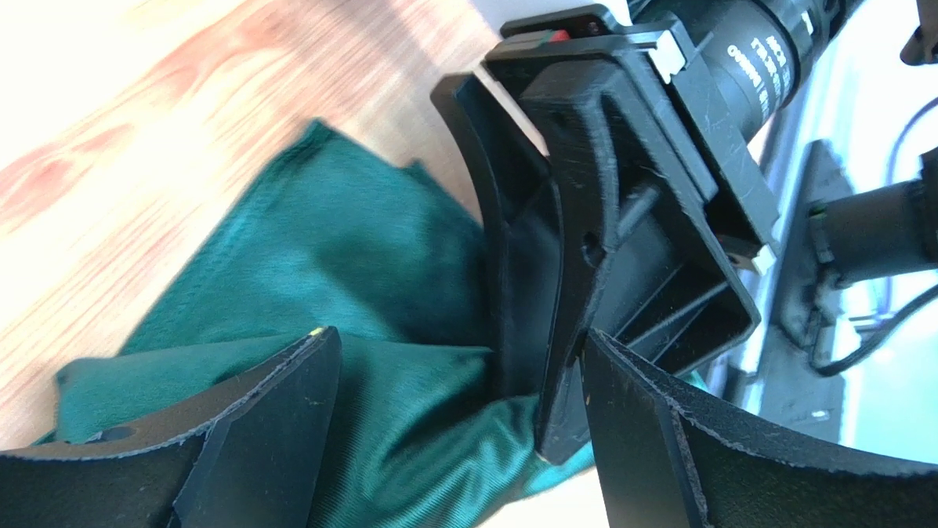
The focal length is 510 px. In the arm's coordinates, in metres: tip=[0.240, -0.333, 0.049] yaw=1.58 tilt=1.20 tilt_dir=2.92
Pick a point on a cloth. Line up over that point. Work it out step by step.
Cloth: at (343, 249)
Going straight down, the gripper lands at: (415, 354)
Gap right in the image ≈ -0.023 m
Gap up in the image ≈ 0.038 m
Image right, in the arm's axes = (cos(yaw), sin(yaw)) = (cos(1.58), sin(1.58)) = (-0.009, 1.000)
Image up, in the arm's axes = (-sin(yaw), cos(yaw)) = (-1.000, -0.009)
Move = gap right · image right + gap up · image up = -0.023 · (-0.009, 1.000) + 0.038 · (-1.000, -0.009) = (-0.038, -0.023) m
Target = tip + move = (0.240, -0.333) + (-0.038, -0.023) = (0.202, -0.356) m
Distance to move = √((-0.038)² + (-0.023)²) = 0.044 m
Lined up already (within 0.02 m)? 0.044 ≥ 0.02, so no
